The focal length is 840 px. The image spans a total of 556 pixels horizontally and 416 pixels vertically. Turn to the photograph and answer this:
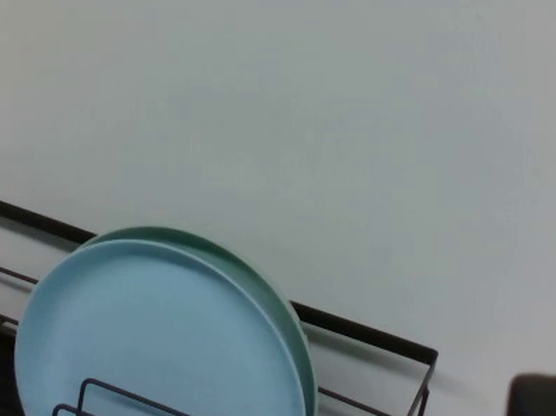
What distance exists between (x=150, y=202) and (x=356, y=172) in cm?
15.6

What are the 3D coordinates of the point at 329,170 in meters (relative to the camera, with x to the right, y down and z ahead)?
(0.032, -0.023, 0.524)

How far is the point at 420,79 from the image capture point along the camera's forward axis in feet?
1.58

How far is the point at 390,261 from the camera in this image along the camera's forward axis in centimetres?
53.2

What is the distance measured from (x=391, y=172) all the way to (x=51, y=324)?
0.23 meters

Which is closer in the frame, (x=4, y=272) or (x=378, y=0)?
(x=378, y=0)

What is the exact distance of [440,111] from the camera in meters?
0.48

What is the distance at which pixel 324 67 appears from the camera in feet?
1.65

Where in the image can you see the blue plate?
(151,370)

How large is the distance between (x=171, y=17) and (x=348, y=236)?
177 millimetres

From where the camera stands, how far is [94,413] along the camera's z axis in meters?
0.51

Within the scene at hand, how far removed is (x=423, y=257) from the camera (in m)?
0.52

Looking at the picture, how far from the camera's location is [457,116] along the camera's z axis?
1.583ft

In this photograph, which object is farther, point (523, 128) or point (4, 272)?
point (4, 272)

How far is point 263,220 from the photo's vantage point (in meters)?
0.56

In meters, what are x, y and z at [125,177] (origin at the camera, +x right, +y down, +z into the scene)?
(-0.108, -0.022, 0.589)

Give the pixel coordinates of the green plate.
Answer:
(255, 283)

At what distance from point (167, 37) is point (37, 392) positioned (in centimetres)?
23.8
